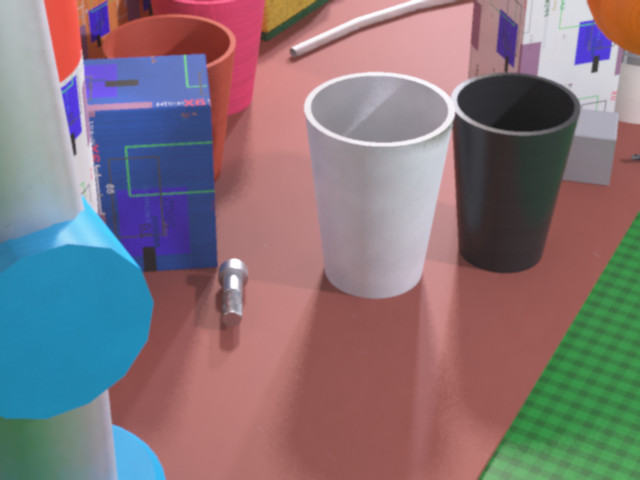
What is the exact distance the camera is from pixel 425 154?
645 millimetres

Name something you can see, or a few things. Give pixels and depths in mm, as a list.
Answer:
- bolt (232, 290): 683 mm
- cup (509, 165): 670 mm

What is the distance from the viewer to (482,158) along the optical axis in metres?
0.674

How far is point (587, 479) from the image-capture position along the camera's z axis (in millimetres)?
596

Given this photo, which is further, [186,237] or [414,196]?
[186,237]

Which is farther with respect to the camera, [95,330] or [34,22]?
[95,330]

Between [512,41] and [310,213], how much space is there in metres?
0.162

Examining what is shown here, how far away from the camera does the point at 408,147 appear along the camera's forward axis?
63.7cm

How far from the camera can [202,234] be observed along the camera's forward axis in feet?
2.315

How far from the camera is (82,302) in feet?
1.472

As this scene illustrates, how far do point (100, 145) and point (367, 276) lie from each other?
15.0cm

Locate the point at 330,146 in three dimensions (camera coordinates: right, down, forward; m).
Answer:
(0.005, -0.045, 0.645)

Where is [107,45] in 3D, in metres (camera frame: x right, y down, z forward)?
(-0.118, -0.108, 0.749)

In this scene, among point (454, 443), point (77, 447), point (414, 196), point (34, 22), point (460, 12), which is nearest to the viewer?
point (34, 22)

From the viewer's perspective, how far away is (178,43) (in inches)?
30.97

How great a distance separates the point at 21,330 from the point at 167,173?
24.9 centimetres

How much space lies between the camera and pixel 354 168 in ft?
2.117

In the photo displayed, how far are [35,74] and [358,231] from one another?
28.1cm
